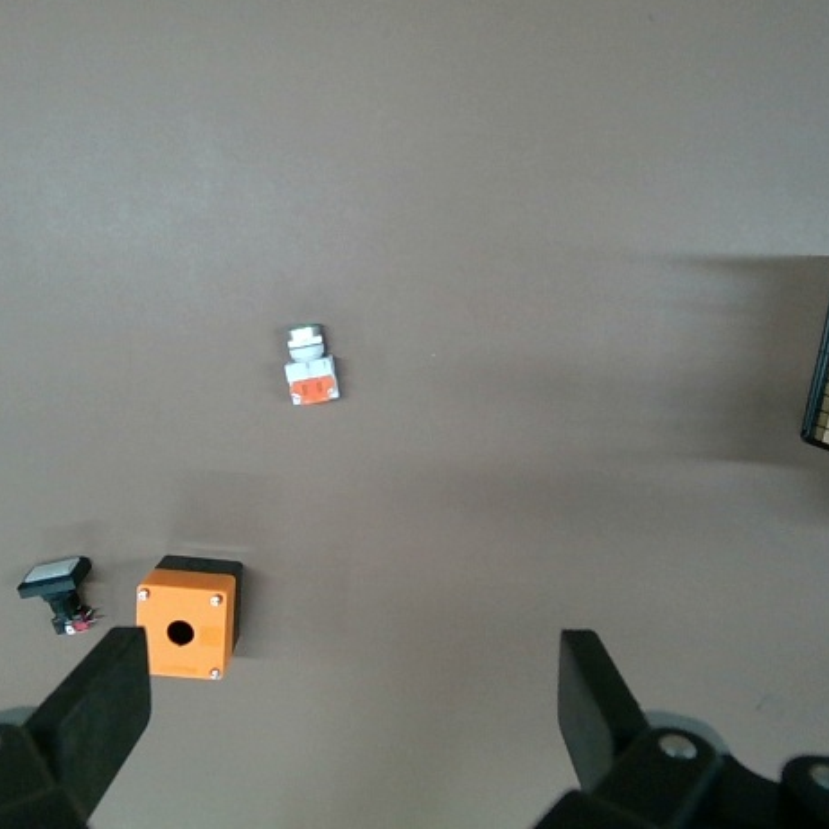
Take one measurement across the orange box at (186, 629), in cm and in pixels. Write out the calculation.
True size ≈ 9.6 cm
Edges: (183, 677), (191, 558)
Size in the image = √((191 - 183)² + (677 - 558)²) = 119 px
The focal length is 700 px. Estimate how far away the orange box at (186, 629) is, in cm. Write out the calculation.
Depth = focal length · true size / size in the image = 700 · 9.6 / 119 = 56.5 cm
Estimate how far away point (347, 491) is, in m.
0.601
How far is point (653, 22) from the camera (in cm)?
54.0
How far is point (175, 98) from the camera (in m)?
0.545
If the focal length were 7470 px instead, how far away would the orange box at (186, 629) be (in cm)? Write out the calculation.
Depth = focal length · true size / size in the image = 7470 · 9.6 / 119 = 602.6 cm
